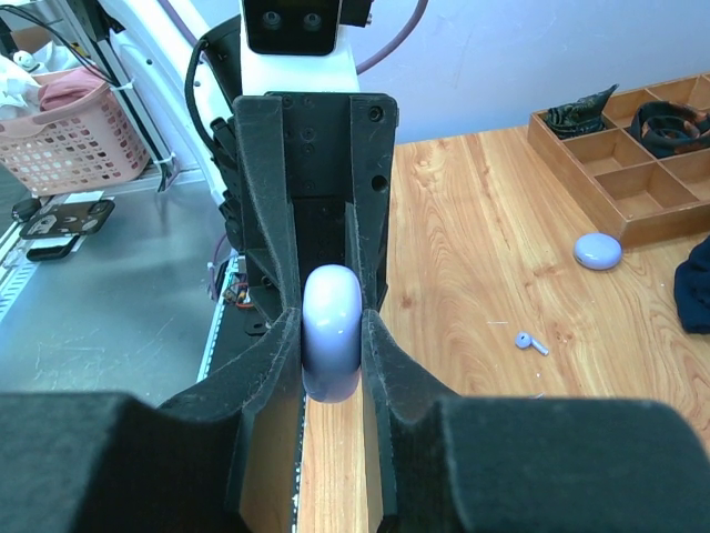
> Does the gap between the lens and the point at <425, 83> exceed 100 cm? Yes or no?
no
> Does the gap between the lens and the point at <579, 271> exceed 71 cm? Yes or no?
no
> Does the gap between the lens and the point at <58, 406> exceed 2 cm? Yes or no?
yes
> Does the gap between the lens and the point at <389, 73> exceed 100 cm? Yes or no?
no
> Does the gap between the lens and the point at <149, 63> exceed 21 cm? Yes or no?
yes
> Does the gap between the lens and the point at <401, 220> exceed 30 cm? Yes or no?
yes
